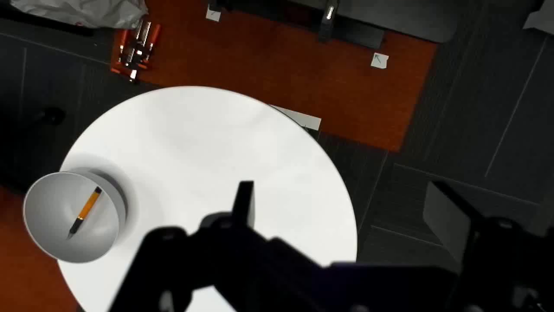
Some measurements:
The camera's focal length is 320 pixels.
Hey, how wide's the bowl?
1) 47.4cm
2) 17.8cm
3) 77.3cm
4) 29.1cm
2)
How far off is the table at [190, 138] from the bowl at [47, 212]?
1) 30.5cm
2) 61.8cm
1)
